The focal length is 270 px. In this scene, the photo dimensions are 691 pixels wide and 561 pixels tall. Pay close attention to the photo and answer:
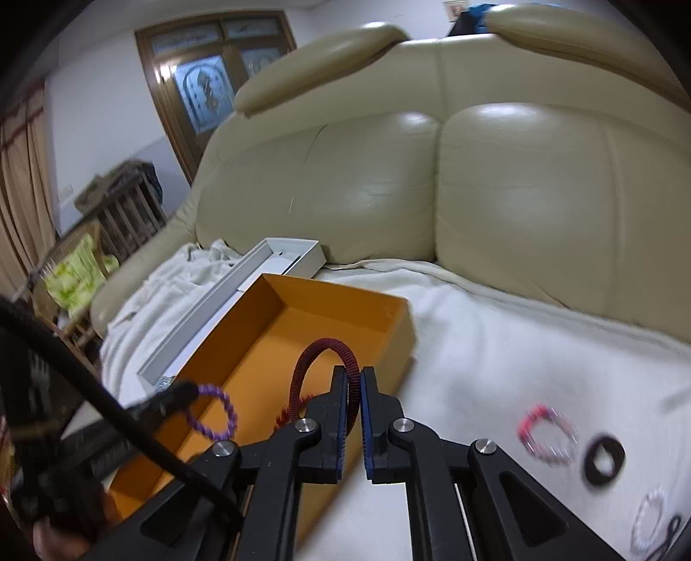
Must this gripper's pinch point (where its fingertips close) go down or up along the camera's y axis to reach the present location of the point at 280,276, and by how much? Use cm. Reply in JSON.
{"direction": "up", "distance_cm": 7.0}

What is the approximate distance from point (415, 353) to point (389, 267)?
0.150m

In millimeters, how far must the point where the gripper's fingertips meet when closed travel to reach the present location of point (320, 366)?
148

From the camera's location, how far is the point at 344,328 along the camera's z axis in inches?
11.72

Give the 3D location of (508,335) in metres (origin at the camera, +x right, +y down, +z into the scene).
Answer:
(0.166, 0.032, 0.242)

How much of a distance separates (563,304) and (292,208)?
44.4cm

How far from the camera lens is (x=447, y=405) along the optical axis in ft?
0.681

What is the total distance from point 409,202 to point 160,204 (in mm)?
2015

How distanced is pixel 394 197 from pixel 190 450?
434mm

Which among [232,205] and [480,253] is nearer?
[480,253]

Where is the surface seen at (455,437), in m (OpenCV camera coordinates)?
(0.085, 0.108, 0.184)

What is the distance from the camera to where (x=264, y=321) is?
0.339m

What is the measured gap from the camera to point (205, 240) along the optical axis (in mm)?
668

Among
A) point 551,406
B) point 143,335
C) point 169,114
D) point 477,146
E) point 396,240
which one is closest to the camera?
point 551,406

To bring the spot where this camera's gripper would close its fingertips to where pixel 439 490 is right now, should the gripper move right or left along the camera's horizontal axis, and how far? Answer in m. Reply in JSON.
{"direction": "right", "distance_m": 0.021}

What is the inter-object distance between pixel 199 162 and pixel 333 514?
3.090 m

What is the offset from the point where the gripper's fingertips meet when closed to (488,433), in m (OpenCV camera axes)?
(0.111, 0.069, 0.047)

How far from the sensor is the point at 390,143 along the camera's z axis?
36.0cm

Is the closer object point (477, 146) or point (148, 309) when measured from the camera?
point (477, 146)

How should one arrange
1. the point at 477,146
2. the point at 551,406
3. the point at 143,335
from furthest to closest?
the point at 143,335
the point at 477,146
the point at 551,406

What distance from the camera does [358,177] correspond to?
383 millimetres

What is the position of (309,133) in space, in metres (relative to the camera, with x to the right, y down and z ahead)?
(-0.087, -0.359, 0.469)

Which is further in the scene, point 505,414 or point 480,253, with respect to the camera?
point 480,253

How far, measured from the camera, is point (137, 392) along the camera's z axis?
13.39 inches

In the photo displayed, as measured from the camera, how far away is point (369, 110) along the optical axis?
415 mm

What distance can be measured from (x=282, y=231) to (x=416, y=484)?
18.47 inches

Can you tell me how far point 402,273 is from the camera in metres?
0.352
